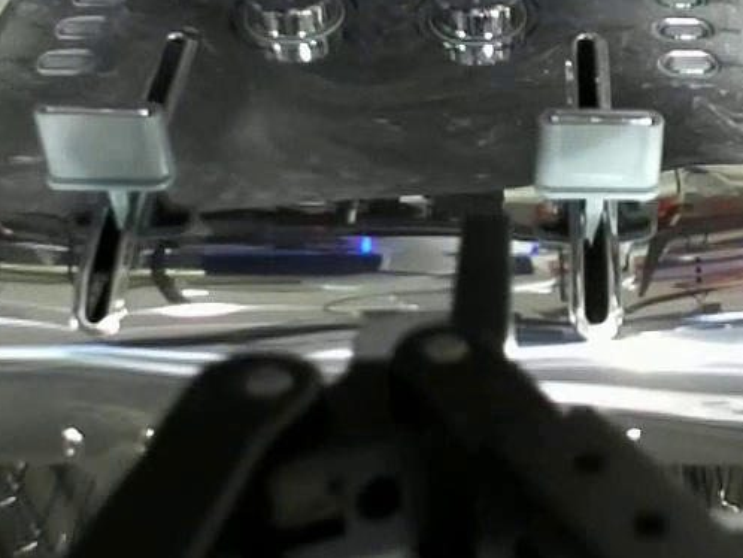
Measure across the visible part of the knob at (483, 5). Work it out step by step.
True size ~ 2.8 cm
Endpoints: (430, 5), (524, 5)
Size in pixels = 524 - 430 = 94 px
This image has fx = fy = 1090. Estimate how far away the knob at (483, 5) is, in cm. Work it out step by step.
Distance from the camera = focal length * true size / size in pixels = 1090 * 2.8 / 94 = 32.5 cm
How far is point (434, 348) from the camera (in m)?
0.12
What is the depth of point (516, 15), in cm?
32.9
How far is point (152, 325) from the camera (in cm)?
26.9
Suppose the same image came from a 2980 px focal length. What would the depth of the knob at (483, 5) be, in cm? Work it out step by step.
Distance from the camera = focal length * true size / size in pixels = 2980 * 2.8 / 94 = 88.8 cm
